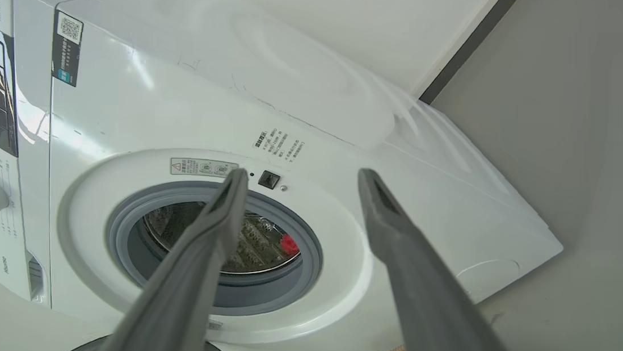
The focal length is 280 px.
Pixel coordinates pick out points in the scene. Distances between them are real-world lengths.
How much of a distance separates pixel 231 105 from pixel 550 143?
0.603 meters

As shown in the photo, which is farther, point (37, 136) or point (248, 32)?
point (248, 32)

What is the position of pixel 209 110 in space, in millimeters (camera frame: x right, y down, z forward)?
(-103, -66, 274)

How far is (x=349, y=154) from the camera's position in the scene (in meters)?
0.311

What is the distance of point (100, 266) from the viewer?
1.526 ft

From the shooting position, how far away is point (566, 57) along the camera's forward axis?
1.842ft

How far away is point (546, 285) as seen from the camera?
461mm

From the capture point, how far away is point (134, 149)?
11.76 inches

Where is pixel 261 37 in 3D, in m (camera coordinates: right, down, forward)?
(-0.084, -0.230, 0.449)

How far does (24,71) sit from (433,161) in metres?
0.491

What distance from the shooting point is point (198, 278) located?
70mm

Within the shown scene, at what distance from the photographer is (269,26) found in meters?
0.542

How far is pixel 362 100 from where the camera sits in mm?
475

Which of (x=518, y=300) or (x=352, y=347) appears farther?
(x=352, y=347)

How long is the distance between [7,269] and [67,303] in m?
0.119

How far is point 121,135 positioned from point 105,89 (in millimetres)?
52

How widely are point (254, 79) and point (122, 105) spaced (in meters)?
0.137

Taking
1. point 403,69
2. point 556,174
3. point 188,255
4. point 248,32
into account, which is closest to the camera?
point 188,255

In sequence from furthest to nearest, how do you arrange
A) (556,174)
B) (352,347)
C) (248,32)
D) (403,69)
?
1. (403,69)
2. (352,347)
3. (556,174)
4. (248,32)

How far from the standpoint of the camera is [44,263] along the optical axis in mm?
429

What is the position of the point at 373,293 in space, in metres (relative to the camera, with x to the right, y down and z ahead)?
(0.104, 0.200, 0.487)

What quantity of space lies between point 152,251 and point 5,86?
363 mm

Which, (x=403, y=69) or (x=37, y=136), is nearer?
(x=37, y=136)
